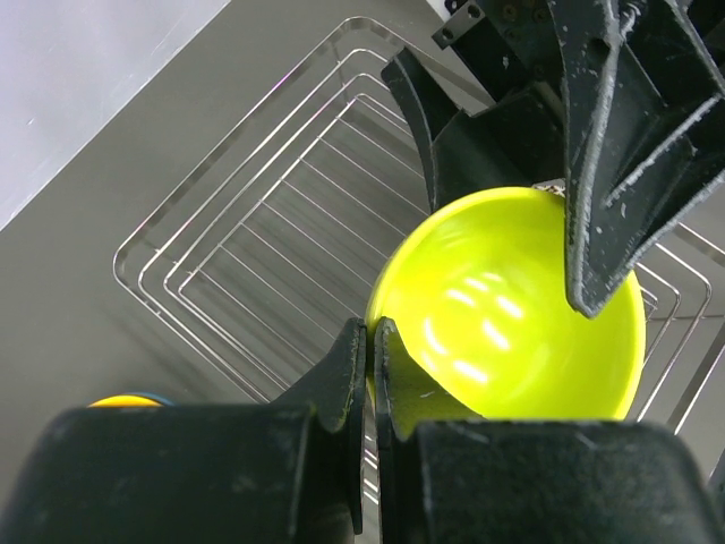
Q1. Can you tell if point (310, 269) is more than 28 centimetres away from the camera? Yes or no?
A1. yes

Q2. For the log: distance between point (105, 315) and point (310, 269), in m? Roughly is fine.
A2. 0.20 metres

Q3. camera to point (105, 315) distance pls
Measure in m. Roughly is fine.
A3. 0.43 metres

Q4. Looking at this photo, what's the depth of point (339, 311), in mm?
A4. 432 millimetres

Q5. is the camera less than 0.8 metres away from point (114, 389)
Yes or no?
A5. yes

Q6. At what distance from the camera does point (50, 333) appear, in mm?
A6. 424 millimetres

